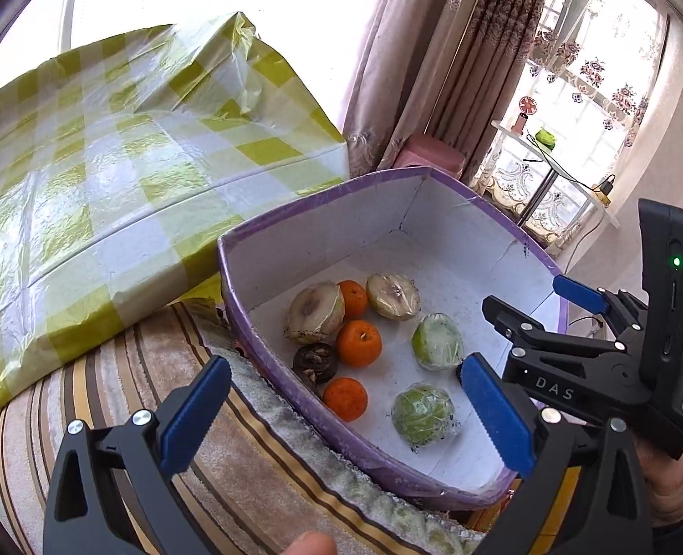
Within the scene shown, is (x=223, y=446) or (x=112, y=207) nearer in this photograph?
(x=223, y=446)

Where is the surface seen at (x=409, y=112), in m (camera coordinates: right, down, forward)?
(0.263, -0.653, 0.946)

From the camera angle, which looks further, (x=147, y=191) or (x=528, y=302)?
(x=528, y=302)

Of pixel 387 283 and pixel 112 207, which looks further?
pixel 387 283

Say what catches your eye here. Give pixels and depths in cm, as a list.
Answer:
- striped cloth (121, 389): 10.7 cm
- purple-rimmed cardboard box (313, 209): 23.9 cm

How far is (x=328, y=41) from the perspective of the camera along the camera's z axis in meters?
0.739

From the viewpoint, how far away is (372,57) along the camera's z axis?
791 mm

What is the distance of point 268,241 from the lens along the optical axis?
22.1cm

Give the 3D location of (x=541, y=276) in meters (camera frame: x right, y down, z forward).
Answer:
(0.259, -0.002, 0.297)

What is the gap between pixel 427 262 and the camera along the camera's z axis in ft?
1.280

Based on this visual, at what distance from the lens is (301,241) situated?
26.0 cm

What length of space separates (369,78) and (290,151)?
839 mm

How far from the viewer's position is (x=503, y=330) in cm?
14.7

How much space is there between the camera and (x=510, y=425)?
0.213ft

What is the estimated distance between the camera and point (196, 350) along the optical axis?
15.9 cm

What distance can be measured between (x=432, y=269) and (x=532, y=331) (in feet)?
0.874

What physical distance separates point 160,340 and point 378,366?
0.201 m

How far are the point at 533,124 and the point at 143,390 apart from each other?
1928 millimetres
